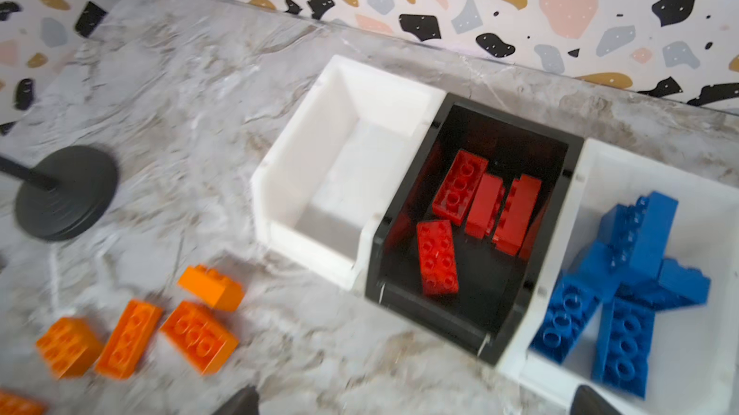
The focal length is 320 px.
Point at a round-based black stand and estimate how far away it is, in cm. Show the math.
Pixel: (67, 191)
Edges: (41, 239), (43, 159)
Size in the image = √((43 − 41)² + (239 − 159)²) = 80 px
Real size ≈ 9.7 cm
Distance from the camera = focal length × real size ÷ size in the image = 320 × 9.7 ÷ 80 = 38.8 cm
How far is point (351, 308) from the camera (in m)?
0.306
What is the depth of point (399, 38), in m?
0.444
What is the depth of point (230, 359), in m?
0.302
